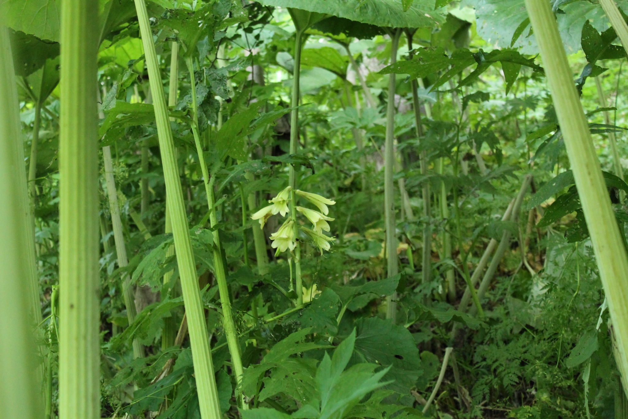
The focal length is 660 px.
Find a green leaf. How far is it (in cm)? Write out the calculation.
Position in the image: (389, 350)
Opposite edges: (361, 318), (415, 381)
Span in the image = sqrt((415 - 361)^2 + (381 - 318)^2) = 83 px
True span ≈ 24.5 cm
Distance from the camera = focal length * true span / span in the image = 660 * 24.5 / 83 = 194.8 cm
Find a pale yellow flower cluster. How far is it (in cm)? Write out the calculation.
Position in the image: (289, 225)
Opposite edges: (252, 215), (332, 220)
Span in the image = sqrt((332 - 252)^2 + (220 - 215)^2) = 80 px
True span ≈ 24.2 cm
Distance from the camera = focal length * true span / span in the image = 660 * 24.2 / 80 = 199.7 cm
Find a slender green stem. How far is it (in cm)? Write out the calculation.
Position in the image: (218, 249)
Opposite edges: (188, 56), (243, 408)
Span in the image = sqrt((243 - 188)^2 + (408 - 56)^2) = 356 px
True span ≈ 94.9 cm
Distance from the camera = focal length * true span / span in the image = 660 * 94.9 / 356 = 175.9 cm
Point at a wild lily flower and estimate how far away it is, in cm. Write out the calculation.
Position in the image: (317, 200)
Opposite edges: (295, 190), (332, 205)
Span in the image = sqrt((332 - 295)^2 + (205 - 190)^2) = 40 px
True span ≈ 12.3 cm
Distance from the camera = focal length * true span / span in the image = 660 * 12.3 / 40 = 203.0 cm
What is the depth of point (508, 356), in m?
2.56
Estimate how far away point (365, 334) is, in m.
2.00
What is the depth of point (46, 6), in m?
2.16
